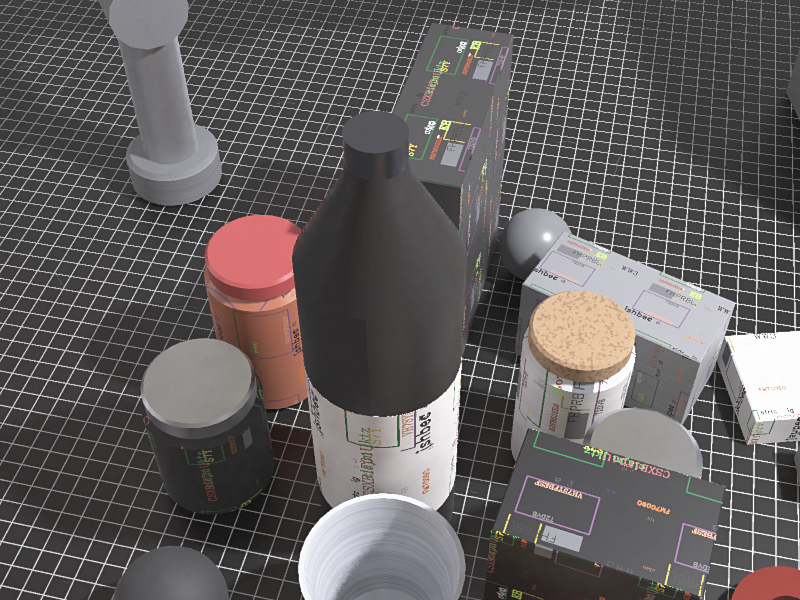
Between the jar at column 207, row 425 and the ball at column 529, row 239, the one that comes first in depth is the jar.
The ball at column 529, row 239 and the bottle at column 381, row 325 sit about 0.315 metres from each other.
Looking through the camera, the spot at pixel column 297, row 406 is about 0.767 metres away.
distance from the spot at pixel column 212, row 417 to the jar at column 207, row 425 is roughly 0.006 metres
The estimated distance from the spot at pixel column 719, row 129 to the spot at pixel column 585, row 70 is 0.142 metres.
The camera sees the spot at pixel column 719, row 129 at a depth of 0.970 metres.
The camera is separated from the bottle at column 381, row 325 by 0.515 metres.
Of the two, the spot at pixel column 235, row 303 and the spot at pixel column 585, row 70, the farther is the spot at pixel column 585, row 70.
